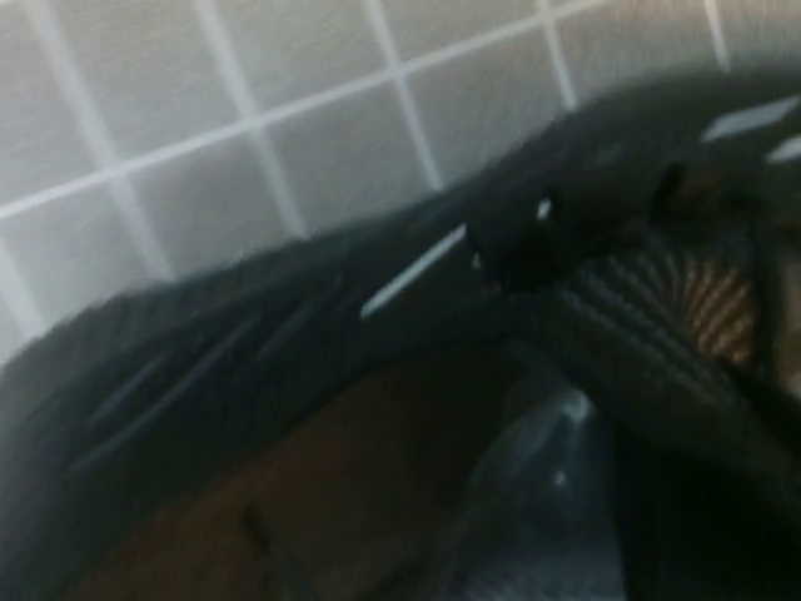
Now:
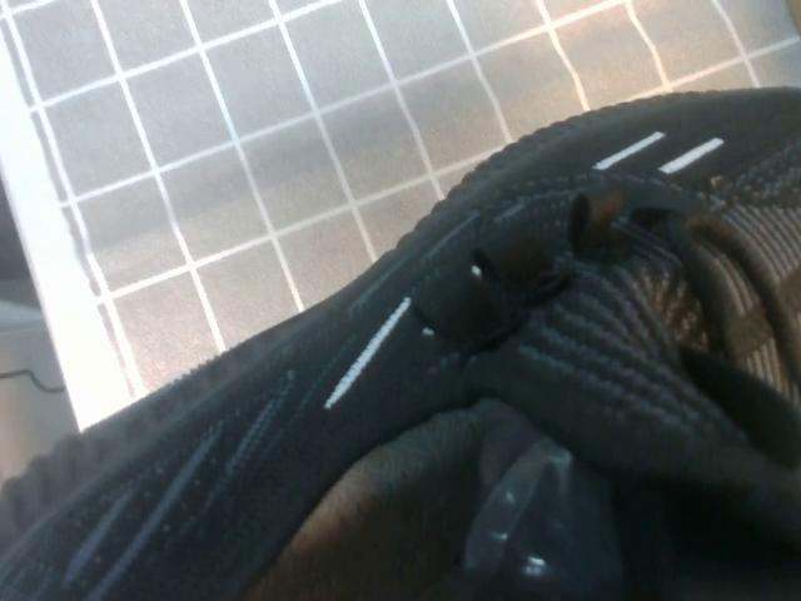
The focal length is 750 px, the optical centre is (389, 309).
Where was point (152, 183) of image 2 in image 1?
out of view
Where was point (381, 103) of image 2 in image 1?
out of view
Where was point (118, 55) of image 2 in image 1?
out of view
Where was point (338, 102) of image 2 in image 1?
out of view
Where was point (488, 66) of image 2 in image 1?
out of view
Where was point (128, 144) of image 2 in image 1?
out of view
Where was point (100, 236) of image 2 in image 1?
out of view
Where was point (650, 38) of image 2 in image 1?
out of view
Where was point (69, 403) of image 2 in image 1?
out of view
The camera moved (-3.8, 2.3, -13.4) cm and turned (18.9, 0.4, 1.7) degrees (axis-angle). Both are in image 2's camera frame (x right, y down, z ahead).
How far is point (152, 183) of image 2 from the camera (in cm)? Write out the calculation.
In image 1: out of view, so can't triangulate
Depth ≈ 34.7 cm
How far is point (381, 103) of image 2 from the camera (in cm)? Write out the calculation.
In image 1: out of view, so can't triangulate
Depth ≈ 35.3 cm
